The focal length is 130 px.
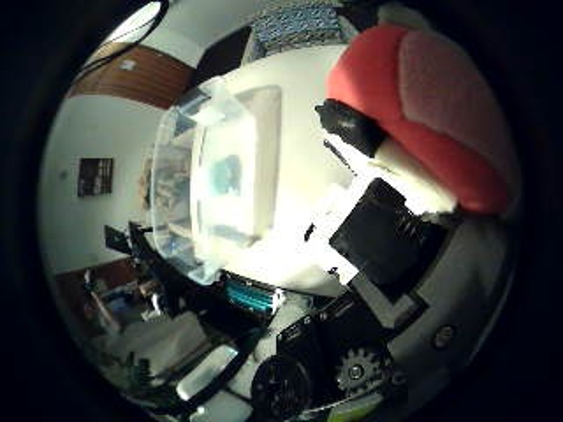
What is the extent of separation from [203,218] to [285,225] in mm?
205

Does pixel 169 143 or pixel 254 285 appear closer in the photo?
pixel 169 143

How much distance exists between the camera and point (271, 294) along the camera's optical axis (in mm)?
431

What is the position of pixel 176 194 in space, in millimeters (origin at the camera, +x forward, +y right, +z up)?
(375, -340, 44)

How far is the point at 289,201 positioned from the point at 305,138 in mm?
168

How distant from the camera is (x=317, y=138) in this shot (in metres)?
0.298

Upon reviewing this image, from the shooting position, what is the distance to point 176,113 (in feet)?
0.947

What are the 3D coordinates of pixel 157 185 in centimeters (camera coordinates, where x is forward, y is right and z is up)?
(31.8, -37.7, 6.9)

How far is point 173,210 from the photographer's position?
367mm

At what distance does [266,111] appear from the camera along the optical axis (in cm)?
34.2

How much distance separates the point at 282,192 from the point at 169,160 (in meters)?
0.381

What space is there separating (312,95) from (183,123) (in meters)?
0.413

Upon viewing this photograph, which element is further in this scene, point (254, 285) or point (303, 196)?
point (254, 285)

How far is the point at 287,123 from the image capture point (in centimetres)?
32.3

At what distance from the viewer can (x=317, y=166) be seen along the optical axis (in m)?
0.305

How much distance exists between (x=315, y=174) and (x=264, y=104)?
274mm

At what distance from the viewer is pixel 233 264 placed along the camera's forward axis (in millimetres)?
430

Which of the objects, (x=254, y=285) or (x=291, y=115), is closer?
(x=291, y=115)

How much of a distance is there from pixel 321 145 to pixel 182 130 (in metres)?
0.447

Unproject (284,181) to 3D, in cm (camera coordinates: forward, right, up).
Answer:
(34.1, 1.5, 6.6)

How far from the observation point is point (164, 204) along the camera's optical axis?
0.343 m
